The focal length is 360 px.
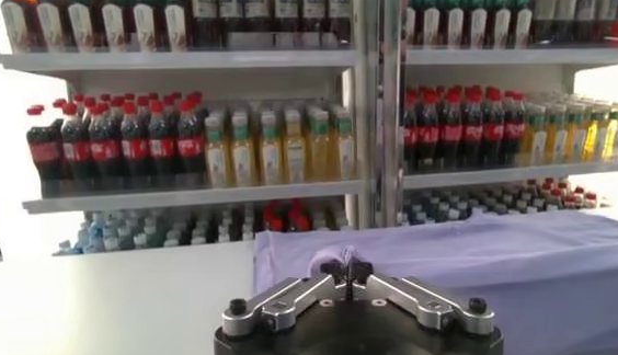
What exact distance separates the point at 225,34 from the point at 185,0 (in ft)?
0.40

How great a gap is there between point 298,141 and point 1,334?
0.76 meters

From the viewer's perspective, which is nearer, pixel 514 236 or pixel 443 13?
pixel 514 236

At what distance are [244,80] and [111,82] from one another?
1.457 ft

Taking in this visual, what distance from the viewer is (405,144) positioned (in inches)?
41.34

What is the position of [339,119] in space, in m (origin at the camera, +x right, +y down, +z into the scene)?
(0.086, -0.162, 1.023)

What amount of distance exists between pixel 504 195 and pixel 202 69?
1.16 metres

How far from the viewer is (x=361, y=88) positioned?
1.00 meters

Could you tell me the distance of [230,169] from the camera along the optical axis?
1.01 metres

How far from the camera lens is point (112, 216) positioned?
1237 millimetres

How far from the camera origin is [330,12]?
3.233 ft

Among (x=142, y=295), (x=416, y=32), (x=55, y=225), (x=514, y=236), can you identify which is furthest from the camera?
(x=55, y=225)

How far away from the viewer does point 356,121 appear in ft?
3.36

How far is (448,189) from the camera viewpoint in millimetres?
1338

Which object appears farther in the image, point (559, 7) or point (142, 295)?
point (559, 7)

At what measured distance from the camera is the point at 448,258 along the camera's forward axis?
435 mm

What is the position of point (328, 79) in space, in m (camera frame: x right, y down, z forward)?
(0.071, -0.357, 1.322)

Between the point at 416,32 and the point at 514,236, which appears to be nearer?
the point at 514,236

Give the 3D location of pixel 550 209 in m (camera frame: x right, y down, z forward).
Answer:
(0.798, 0.107, 1.154)

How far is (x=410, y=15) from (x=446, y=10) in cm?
12.3

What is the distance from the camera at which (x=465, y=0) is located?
103.0 centimetres

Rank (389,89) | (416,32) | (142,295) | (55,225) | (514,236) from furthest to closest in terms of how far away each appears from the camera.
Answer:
(55,225) > (416,32) > (389,89) > (514,236) > (142,295)

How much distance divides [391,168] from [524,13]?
2.075ft
